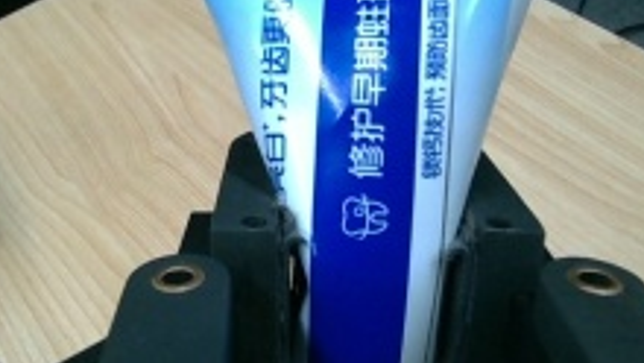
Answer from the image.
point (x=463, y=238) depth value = 8.4 cm
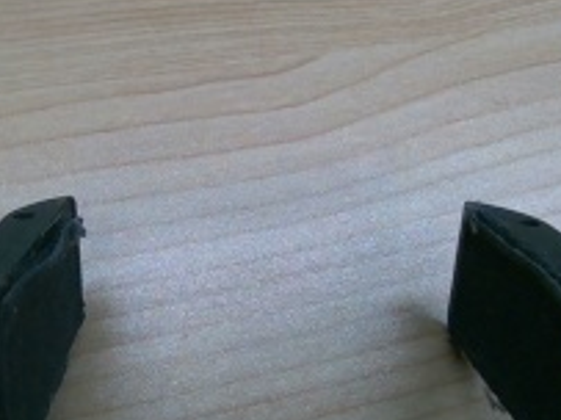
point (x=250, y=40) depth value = 14.2 cm
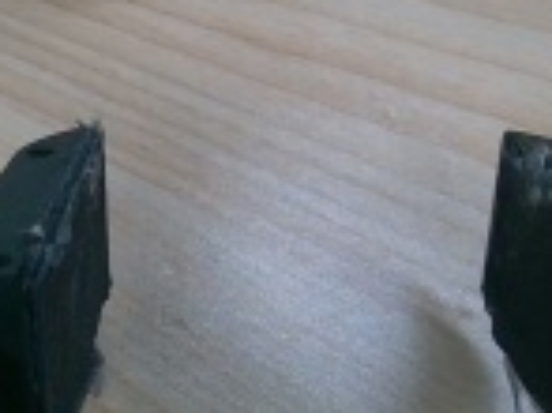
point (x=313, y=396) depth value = 11.0 cm
